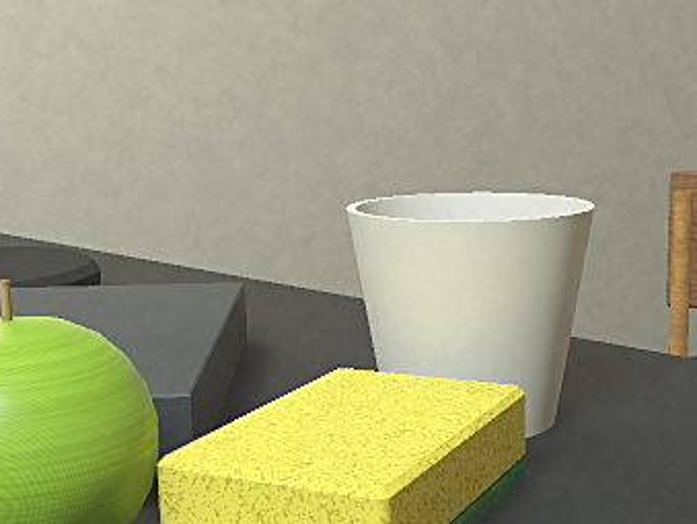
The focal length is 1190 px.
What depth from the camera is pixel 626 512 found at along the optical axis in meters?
0.33

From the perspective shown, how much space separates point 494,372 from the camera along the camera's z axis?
0.39m

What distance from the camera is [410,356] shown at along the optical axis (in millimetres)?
399

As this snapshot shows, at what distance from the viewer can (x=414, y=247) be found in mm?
384

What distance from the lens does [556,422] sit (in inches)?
16.63

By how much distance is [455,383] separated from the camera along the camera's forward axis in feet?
1.21

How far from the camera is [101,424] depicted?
11.28 inches

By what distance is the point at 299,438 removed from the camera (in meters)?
0.32
